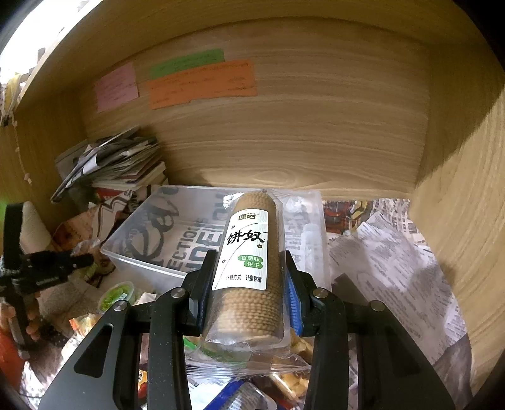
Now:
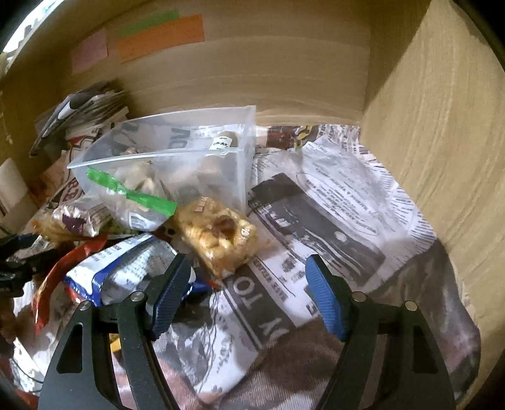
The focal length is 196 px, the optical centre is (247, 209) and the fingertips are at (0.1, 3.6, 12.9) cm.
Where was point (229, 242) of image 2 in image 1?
[307, 381]
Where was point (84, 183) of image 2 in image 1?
[122, 267]
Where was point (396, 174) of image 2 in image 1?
[443, 263]
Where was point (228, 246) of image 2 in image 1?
[307, 384]
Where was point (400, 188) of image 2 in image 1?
[444, 278]
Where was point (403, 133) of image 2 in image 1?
[457, 226]
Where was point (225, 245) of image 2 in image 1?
[305, 383]
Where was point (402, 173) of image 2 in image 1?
[449, 265]
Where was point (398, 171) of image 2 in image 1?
[445, 261]
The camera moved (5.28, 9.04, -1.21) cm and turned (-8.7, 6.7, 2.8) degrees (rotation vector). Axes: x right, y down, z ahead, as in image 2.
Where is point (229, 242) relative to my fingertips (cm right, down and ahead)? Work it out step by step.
In image 1: (307, 381)
Lens distortion: too large to triangulate
Estimated depth: about 13.7 cm
Right of the camera = (x - centre x) * depth / focal length = (229 - 247) * 13.7 / 196 = -1.3 cm
Down from the camera = (y - centre y) * depth / focal length = (242 - 209) * 13.7 / 196 = 2.3 cm
Offset = (right, down, depth) - fingertips = (-1.3, 2.3, 13.7) - (0.1, 3.6, 12.9) = (-1.4, -1.3, 0.8) cm
Between the fingers? maybe
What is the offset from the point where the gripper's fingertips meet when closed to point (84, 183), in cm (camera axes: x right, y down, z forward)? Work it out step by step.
In image 1: (122, 267)
Lens distortion: too large to triangulate
Estimated depth: about 20.4 cm
Right of the camera: about -23.1 cm
Down from the camera: about -3.7 cm
Offset = (right, down, depth) - fingertips = (-23.1, -3.7, 20.4) - (0.1, 3.6, 12.9) = (-23.2, -7.3, 7.5) cm
Between the fingers? no
